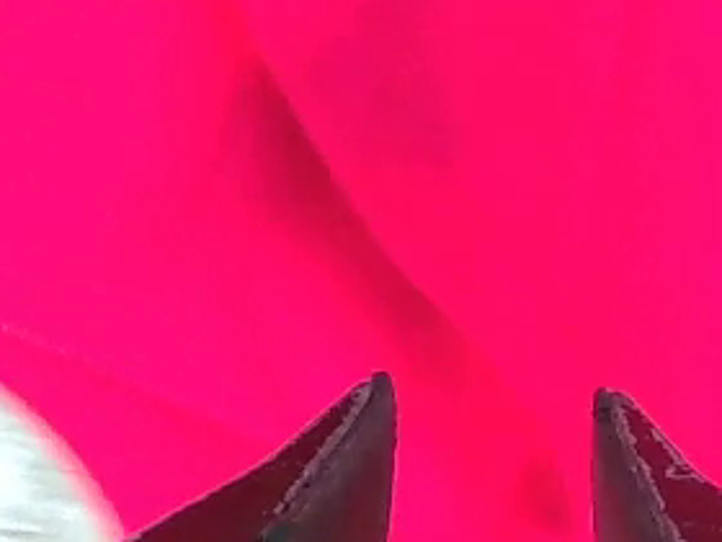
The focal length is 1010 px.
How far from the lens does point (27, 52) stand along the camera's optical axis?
20.1 centimetres

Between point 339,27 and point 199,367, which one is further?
point 199,367

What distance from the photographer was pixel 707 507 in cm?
9.3

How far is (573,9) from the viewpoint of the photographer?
0.20 m

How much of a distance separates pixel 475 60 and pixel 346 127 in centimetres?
3.0

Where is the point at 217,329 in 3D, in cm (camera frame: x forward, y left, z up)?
(22.1, 2.9, -1.2)

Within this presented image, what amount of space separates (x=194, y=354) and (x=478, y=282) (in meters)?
0.06

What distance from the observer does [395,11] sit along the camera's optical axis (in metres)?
0.20

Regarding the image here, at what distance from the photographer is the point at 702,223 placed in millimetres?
222

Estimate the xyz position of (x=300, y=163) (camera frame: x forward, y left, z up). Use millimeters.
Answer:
(211, 12, 22)

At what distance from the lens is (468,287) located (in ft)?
0.73

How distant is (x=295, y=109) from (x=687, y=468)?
0.12 metres

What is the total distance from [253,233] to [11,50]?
5.6 cm

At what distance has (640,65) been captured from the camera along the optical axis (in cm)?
21.0

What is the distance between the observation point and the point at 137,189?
21.1cm

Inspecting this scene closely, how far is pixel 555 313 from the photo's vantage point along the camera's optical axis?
22.6 centimetres

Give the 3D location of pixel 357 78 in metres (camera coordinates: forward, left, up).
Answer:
(0.205, 0.000, 0.038)

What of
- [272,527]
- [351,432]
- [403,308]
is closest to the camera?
[272,527]

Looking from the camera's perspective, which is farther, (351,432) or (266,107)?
(266,107)

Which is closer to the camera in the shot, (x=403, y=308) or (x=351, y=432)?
(x=351, y=432)

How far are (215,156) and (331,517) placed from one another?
118 mm

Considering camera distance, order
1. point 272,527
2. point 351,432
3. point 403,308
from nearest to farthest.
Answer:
1. point 272,527
2. point 351,432
3. point 403,308

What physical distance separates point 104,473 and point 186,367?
1.23 inches
